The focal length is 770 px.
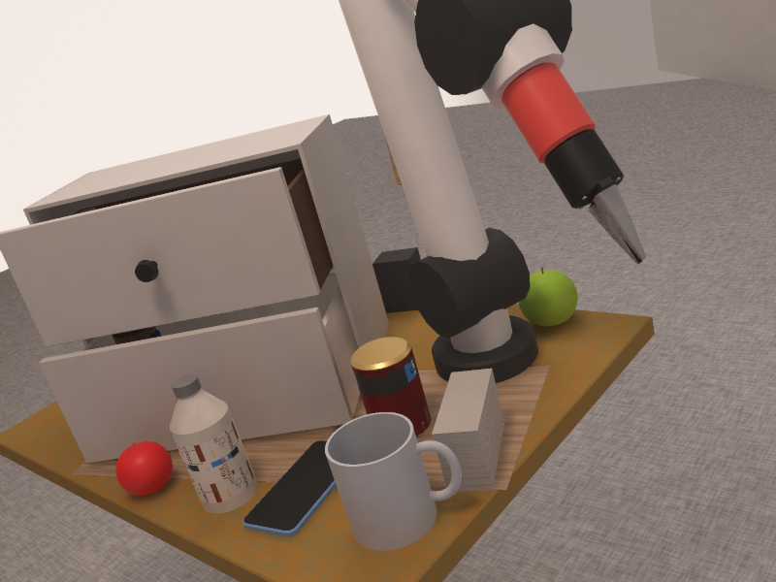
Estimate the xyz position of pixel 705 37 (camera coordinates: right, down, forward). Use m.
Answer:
(1.974, -1.576, 4.803)

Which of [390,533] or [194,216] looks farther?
[194,216]

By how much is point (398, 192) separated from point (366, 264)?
125.59 inches

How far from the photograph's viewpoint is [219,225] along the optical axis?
3.013 feet

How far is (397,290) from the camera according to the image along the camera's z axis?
1260 mm

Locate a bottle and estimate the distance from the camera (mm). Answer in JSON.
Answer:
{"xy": [210, 447], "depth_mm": 852}

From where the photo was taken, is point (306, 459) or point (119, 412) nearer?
point (306, 459)

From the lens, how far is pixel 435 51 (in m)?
0.78

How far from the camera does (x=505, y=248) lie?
0.98m

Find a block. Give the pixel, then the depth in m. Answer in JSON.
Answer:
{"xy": [470, 428], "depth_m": 0.778}

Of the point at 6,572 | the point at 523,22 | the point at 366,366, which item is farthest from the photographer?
the point at 6,572

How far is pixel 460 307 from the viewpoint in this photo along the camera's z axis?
0.94m

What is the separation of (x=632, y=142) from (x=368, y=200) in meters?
1.45

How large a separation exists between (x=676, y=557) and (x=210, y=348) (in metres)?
0.99

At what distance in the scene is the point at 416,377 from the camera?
0.91 m

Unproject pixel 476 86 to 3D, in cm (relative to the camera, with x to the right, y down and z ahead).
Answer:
(8.7, -20.0, 75.7)

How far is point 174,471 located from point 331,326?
278 millimetres

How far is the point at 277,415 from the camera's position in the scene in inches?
38.87

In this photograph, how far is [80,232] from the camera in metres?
0.95
